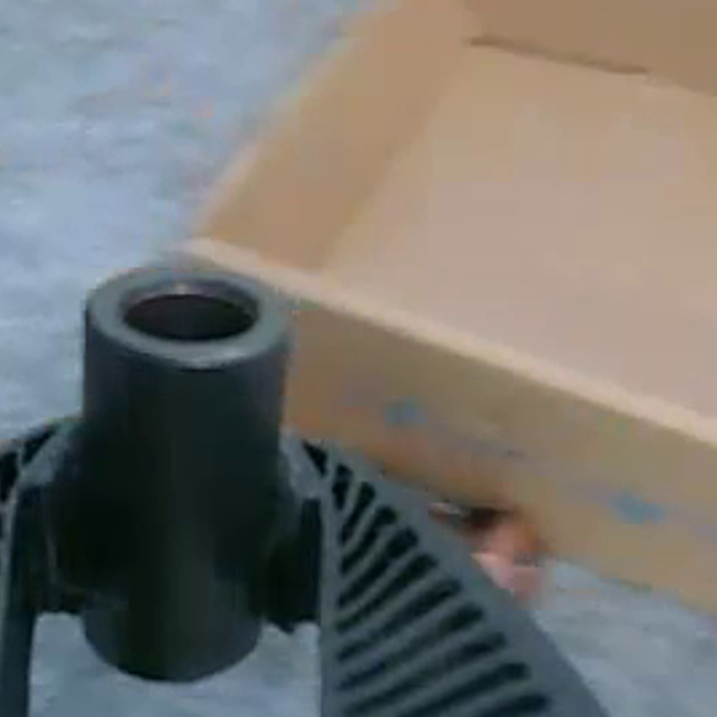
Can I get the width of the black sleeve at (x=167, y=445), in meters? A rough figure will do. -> 0.02 m
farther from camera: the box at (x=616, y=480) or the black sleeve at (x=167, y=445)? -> The box
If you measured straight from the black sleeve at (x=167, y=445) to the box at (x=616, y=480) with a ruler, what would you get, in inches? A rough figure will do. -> 5 in
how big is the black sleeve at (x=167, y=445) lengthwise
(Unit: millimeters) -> 40 mm
